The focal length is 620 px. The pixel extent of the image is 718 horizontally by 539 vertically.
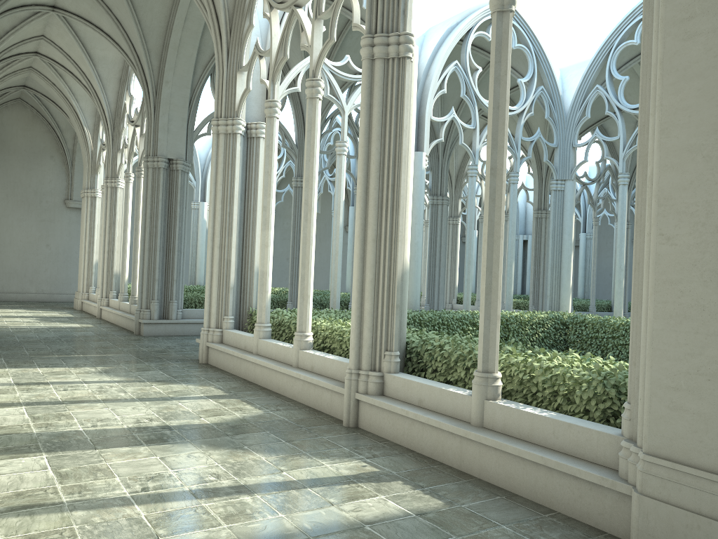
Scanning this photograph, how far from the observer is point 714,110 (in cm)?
343

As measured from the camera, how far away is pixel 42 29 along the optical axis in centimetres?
1669

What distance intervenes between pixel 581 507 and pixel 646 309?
1.39 m

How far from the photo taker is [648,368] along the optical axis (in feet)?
12.1

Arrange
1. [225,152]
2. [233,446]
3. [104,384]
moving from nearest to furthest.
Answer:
[233,446]
[104,384]
[225,152]

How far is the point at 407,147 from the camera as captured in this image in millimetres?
6486

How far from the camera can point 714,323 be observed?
338 centimetres

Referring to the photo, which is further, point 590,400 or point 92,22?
point 92,22

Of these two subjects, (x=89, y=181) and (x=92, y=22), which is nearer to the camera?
(x=92, y=22)

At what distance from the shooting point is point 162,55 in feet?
45.5

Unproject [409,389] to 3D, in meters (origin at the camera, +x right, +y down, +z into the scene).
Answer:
(0.49, 1.15, 5.97)

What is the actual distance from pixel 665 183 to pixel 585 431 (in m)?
1.77

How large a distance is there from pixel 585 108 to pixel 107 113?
12911 mm

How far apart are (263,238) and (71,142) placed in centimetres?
1891

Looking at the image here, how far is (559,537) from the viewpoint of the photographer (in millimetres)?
3837

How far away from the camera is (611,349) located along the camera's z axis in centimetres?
1257

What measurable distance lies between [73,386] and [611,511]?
6564 millimetres

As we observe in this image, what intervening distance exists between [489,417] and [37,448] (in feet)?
12.4

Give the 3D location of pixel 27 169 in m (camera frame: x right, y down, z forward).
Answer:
(-12.85, -3.88, 24.12)

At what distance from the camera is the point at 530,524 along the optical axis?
159 inches

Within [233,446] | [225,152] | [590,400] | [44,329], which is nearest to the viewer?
[590,400]

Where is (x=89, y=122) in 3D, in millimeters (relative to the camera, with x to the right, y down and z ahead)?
(-8948, -4875, 20637)

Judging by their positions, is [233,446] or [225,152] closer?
[233,446]
